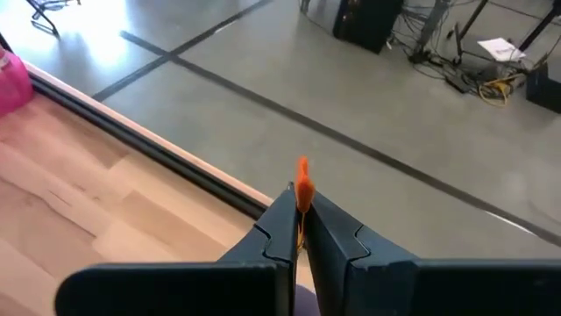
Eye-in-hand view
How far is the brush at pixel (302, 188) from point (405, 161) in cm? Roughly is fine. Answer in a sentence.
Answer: The segment joining the brush at pixel (302, 188) and point (405, 161) has a length of 176 centimetres.
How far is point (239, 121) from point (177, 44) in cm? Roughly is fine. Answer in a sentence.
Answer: The segment joining point (239, 121) and point (177, 44) has a length of 91 centimetres.
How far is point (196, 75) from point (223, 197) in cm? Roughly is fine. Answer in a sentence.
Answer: The segment joining point (196, 75) and point (223, 197) has a length of 167 centimetres.
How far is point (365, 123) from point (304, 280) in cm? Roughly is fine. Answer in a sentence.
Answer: The segment joining point (365, 123) and point (304, 280) has a length of 163 centimetres.
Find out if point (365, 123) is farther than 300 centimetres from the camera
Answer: Nope.
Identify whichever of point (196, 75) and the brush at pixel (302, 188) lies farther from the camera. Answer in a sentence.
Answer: Ranking point (196, 75) and the brush at pixel (302, 188) by depth, the farther comes out as point (196, 75).
